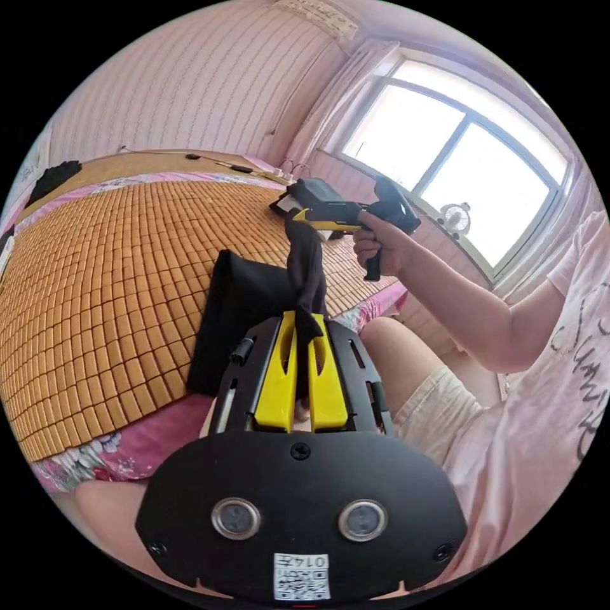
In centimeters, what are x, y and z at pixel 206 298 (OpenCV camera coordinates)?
(-18.1, -2.2, 29.2)

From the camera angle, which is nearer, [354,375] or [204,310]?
[354,375]

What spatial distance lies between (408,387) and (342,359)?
27.0cm

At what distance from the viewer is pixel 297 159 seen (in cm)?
163.2

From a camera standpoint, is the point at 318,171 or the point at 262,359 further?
the point at 318,171

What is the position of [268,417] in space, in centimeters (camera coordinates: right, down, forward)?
(-1.5, 4.0, 6.0)

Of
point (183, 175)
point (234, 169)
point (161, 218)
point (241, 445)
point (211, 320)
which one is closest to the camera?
point (241, 445)

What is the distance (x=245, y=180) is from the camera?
2.761 feet

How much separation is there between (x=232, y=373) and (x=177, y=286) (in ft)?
0.969

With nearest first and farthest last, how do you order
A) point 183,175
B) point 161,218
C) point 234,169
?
point 161,218
point 183,175
point 234,169

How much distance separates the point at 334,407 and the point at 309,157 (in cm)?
245.5

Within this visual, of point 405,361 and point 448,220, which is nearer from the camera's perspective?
point 405,361

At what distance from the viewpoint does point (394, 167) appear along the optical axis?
134.2 cm

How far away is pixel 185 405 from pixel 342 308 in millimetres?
392

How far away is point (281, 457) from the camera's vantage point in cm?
4.4

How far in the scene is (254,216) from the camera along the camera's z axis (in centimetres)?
57.8

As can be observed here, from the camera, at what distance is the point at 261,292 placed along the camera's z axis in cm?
34.2

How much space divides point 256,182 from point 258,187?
10.3 centimetres

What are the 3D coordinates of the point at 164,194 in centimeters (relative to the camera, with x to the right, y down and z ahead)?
(-51.1, -41.7, 43.5)

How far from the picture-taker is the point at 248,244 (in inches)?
17.72

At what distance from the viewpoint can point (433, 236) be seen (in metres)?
1.224

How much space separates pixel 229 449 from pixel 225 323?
0.257 meters

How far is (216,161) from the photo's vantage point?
3.086 feet
